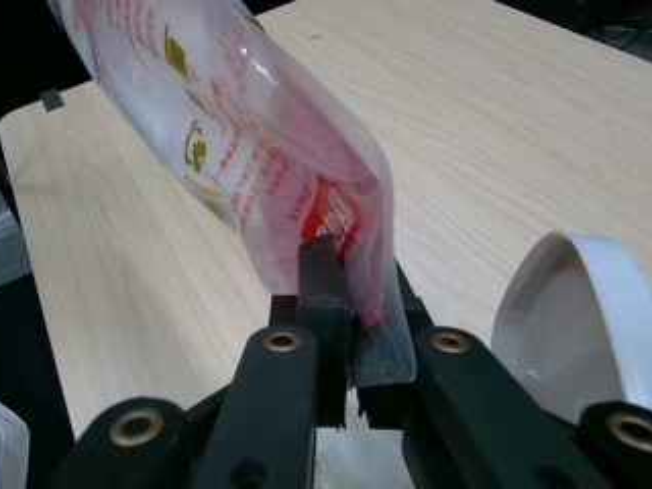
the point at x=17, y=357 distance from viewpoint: 374mm
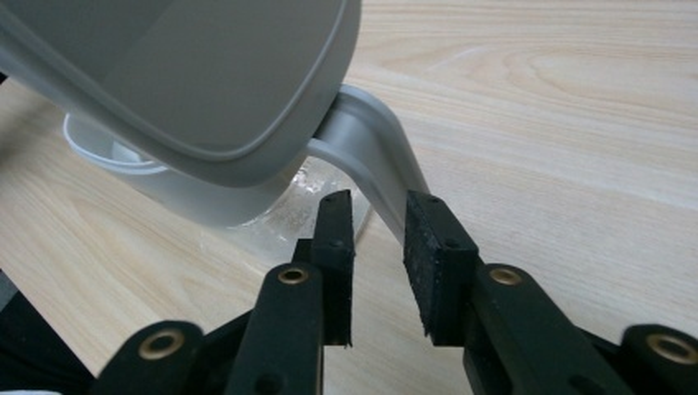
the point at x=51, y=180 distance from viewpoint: 302mm
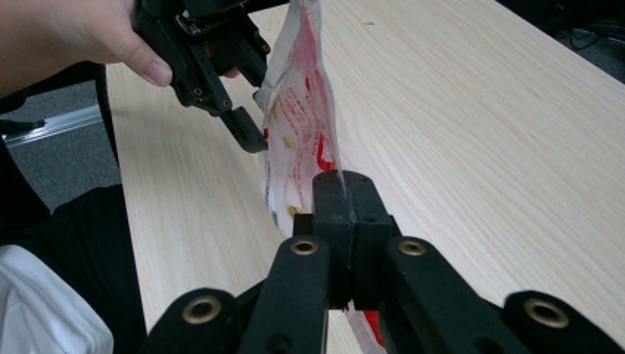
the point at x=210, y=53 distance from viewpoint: 253mm
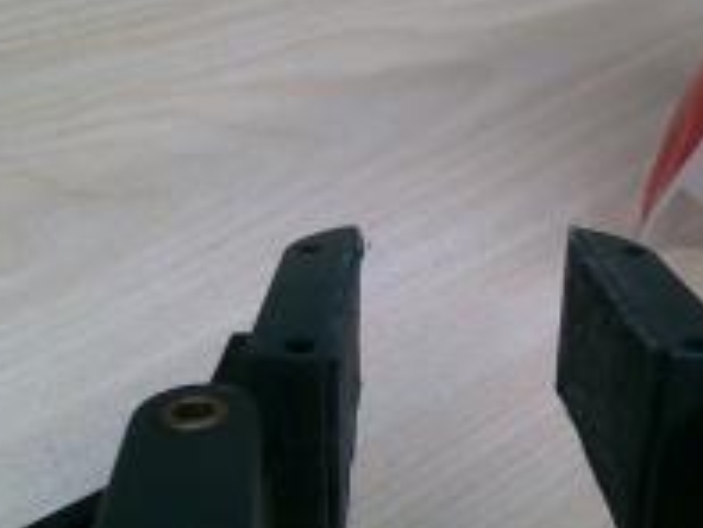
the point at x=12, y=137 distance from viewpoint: 177mm
